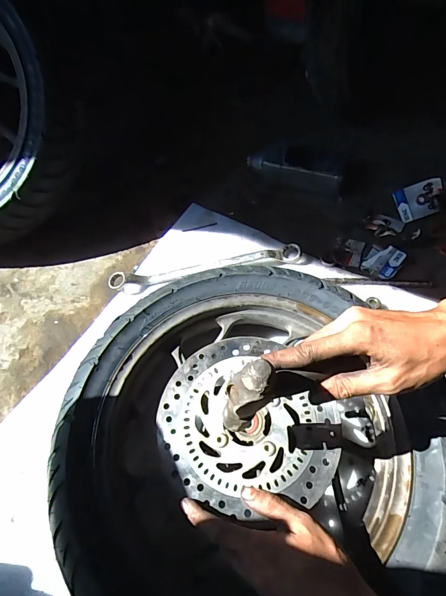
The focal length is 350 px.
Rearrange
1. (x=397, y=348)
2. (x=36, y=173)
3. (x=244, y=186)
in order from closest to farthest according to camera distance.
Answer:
(x=397, y=348), (x=36, y=173), (x=244, y=186)

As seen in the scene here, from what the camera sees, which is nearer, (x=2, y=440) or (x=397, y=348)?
(x=397, y=348)

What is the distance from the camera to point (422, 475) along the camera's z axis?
0.387 m

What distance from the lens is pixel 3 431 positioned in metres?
0.520

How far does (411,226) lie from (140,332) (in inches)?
22.17

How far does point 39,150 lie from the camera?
0.581 meters

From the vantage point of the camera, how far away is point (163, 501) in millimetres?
426

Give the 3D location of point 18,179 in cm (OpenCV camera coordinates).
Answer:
(-35.0, -20.4, 59.6)

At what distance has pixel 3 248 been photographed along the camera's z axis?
66.8cm

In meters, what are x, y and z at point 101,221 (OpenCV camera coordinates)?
(-0.251, -0.157, 0.717)

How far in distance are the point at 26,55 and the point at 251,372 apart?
649 mm

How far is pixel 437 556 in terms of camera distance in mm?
340

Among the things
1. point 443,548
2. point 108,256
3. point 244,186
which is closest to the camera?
point 443,548

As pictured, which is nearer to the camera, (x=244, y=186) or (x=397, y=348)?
(x=397, y=348)

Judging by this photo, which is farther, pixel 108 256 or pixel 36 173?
pixel 108 256

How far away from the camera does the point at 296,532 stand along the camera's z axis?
0.331m

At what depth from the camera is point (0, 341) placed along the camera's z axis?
60.8cm

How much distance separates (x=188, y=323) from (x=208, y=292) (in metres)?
0.056

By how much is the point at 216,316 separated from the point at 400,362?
0.294 meters

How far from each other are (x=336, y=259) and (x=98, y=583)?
1.923ft

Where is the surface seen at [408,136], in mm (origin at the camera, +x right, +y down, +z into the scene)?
(433, -375, 812)

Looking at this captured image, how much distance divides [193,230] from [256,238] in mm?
128

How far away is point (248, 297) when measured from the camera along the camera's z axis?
20.76 inches
